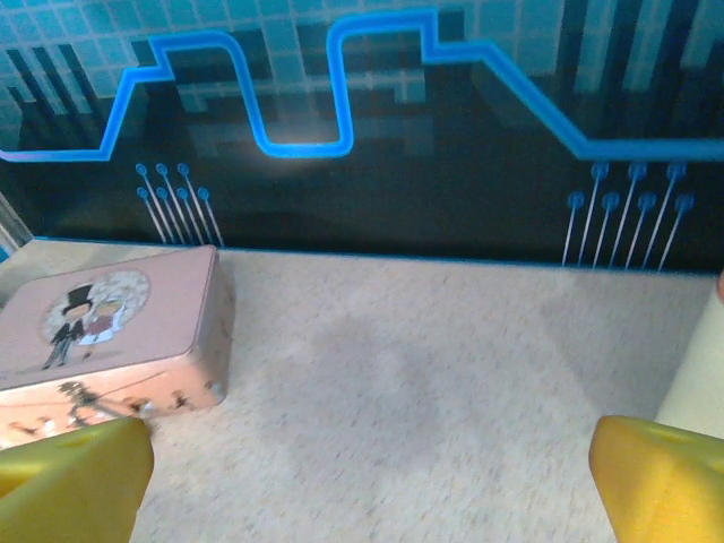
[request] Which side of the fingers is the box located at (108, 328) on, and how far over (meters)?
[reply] Probably 0.264 m to the left.
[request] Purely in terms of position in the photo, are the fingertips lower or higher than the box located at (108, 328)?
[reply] The fingertips are lower in the photo.
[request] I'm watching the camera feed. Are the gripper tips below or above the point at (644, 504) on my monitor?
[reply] In the picture, the gripper tips are above the point at (644, 504).
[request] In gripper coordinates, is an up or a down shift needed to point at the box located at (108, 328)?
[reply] Move down.
